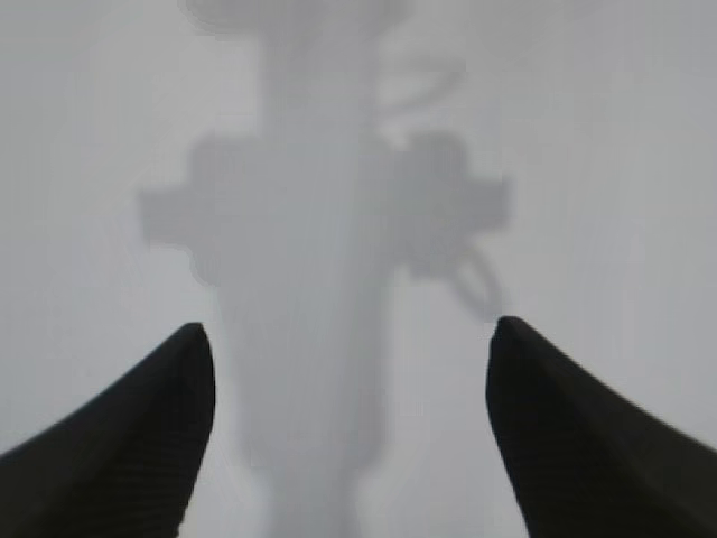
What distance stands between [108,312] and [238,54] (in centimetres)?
13.0

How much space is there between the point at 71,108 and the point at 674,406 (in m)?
0.311

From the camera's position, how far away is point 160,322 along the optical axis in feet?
0.835

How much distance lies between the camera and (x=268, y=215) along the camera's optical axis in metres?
0.252

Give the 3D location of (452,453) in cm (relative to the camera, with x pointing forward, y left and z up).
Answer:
(26.7, -4.4, -9.9)

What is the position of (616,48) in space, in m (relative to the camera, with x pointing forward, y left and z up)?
(0.250, -0.116, 0.090)

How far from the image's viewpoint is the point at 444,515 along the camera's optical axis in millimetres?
269

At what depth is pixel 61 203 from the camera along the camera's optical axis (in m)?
0.247

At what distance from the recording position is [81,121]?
0.798 feet

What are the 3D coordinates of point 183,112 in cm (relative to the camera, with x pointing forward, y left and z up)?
(24.5, 7.9, 6.0)

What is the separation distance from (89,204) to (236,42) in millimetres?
98

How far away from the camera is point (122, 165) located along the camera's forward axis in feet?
0.809

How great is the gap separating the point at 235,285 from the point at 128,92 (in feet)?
0.318

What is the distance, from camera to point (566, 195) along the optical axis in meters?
0.257

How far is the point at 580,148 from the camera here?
0.837ft

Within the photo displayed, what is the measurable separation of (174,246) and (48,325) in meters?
0.067

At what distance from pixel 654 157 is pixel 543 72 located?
6.5 centimetres

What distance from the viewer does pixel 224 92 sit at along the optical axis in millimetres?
245
